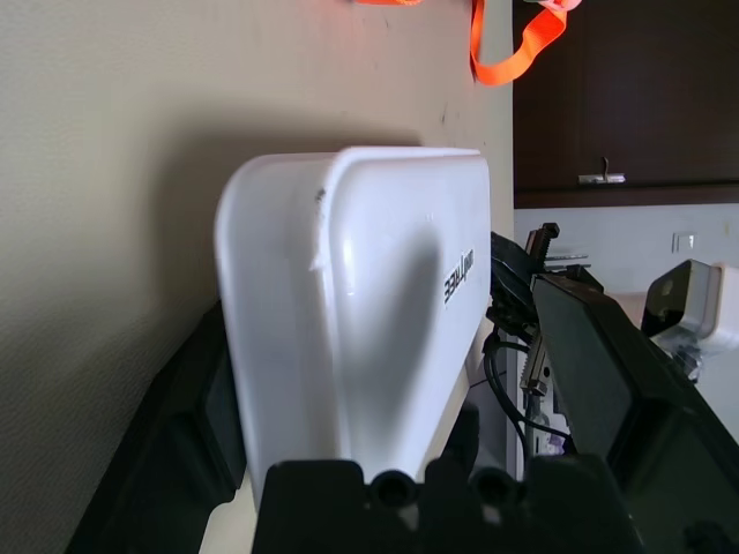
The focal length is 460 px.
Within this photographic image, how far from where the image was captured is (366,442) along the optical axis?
96 mm

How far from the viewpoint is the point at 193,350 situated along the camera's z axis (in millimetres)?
91

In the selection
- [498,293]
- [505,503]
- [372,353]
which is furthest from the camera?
[498,293]

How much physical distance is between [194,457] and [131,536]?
0.058ft

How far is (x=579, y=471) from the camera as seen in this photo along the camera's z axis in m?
0.065

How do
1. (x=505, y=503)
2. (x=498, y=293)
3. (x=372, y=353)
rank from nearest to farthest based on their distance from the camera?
(x=505, y=503)
(x=372, y=353)
(x=498, y=293)

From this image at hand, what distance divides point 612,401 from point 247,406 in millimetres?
69

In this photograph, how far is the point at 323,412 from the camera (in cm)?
8.7

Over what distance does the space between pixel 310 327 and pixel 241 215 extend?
24 millimetres

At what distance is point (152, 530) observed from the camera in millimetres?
69

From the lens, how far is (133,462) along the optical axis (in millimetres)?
68

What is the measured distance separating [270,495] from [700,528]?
0.199 feet

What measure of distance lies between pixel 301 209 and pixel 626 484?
0.249 ft

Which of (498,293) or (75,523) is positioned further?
(498,293)

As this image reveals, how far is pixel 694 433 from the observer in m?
0.069

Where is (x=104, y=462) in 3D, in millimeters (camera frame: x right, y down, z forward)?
(-53, 37, 90)

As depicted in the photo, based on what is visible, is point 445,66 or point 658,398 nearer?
point 658,398

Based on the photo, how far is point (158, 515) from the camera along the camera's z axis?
7.1cm

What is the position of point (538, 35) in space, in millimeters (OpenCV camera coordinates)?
(140, -204, 379)

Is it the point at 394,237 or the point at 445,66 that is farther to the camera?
the point at 445,66

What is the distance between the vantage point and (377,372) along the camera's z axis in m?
0.101

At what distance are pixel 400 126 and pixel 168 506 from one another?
20.6cm

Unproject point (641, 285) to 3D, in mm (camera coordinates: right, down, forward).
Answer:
(1229, 31, 2065)
